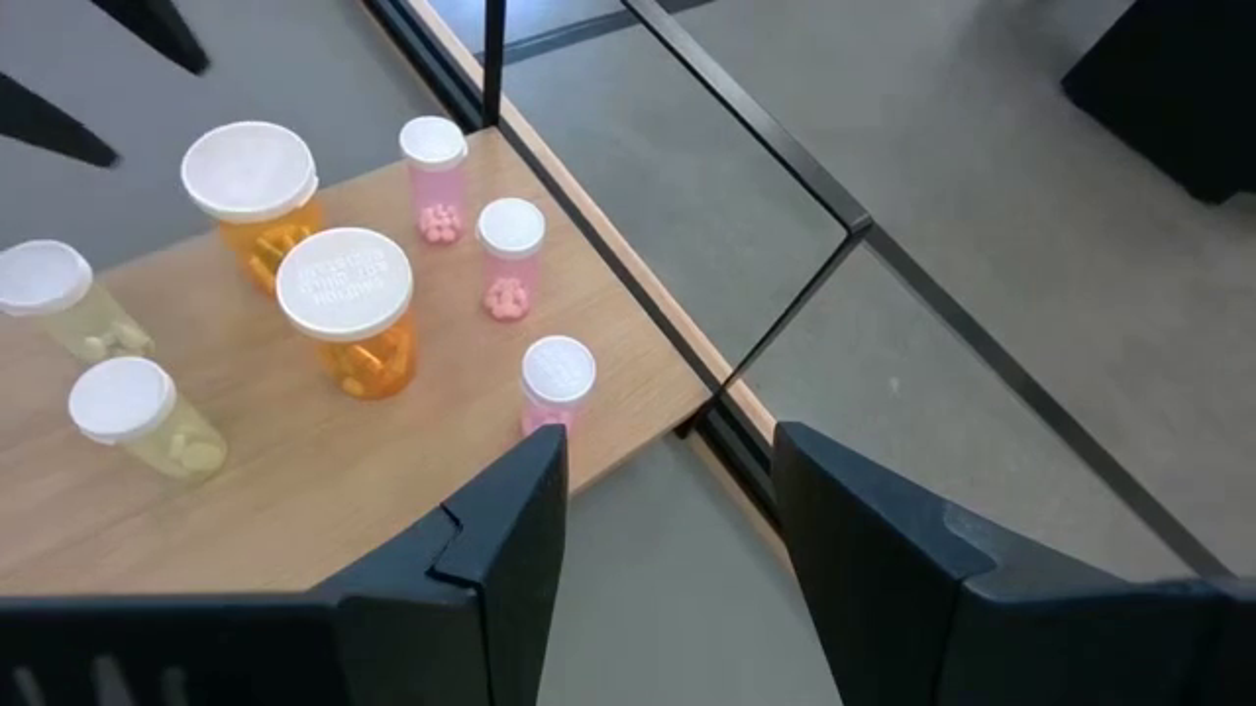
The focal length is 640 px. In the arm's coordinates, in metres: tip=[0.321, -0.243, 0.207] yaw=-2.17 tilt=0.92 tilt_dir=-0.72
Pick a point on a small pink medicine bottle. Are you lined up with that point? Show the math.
Small pink medicine bottle: at (434, 144)
Where the gripper would land if it went straight down: (578, 618)
Error right in the picture ≈ -0.074 m
Error up in the picture ≈ 0.171 m
Picture right, in the arm's axes = (cos(yaw), sin(yaw)) = (cos(-2.17), sin(-2.17)) = (-0.564, -0.826)
Picture up, in the arm's axes = (-sin(yaw), cos(yaw)) = (0.826, -0.564)
Move = error right × picture right + error up × picture up = -0.074 × (-0.564, -0.826) + 0.171 × (0.826, -0.564) = (0.183, -0.035) m
Target = tip + move = (0.321, -0.243) + (0.183, -0.035) = (0.504, -0.278) m
Distance to move = √(0.183² + (-0.035)²) = 0.186 m
Lined up (within 0.02 m)? 0.186 ≥ 0.02, so no
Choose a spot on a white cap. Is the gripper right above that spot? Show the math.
White cap: at (346, 277)
Where the gripper would land if it went straight down: (578, 618)
Error right in the picture ≈ -0.094 m
Error up in the picture ≈ 0.098 m
Picture right, in the arm's axes = (cos(yaw), sin(yaw)) = (cos(-2.17), sin(-2.17)) = (-0.564, -0.826)
Picture up, in the arm's axes = (-sin(yaw), cos(yaw)) = (0.826, -0.564)
Move = error right × picture right + error up × picture up = -0.094 × (-0.564, -0.826) + 0.098 × (0.826, -0.564) = (0.134, 0.022) m
Target = tip + move = (0.321, -0.243) + (0.134, 0.022) = (0.455, -0.221) m
Distance to move = √(0.134² + 0.022²) = 0.136 m
Lined up (within 0.02 m)? 0.136 ≥ 0.02, so no
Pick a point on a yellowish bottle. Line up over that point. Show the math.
Yellowish bottle: at (50, 293)
Where the gripper would land if it went straight down: (578, 618)
Error right in the picture ≈ -0.183 m
Error up in the picture ≈ 0.082 m
Picture right, in the arm's axes = (cos(yaw), sin(yaw)) = (cos(-2.17), sin(-2.17)) = (-0.564, -0.826)
Picture up, in the arm's axes = (-sin(yaw), cos(yaw)) = (0.826, -0.564)
Move = error right × picture right + error up × picture up = -0.183 × (-0.564, -0.826) + 0.082 × (0.826, -0.564) = (0.171, 0.105) m
Target = tip + move = (0.321, -0.243) + (0.171, 0.105) = (0.492, -0.138) m
Distance to move = √(0.171² + 0.105²) = 0.201 m
Lined up to begin with (within 0.02 m)? 0.201 ≥ 0.02, so no
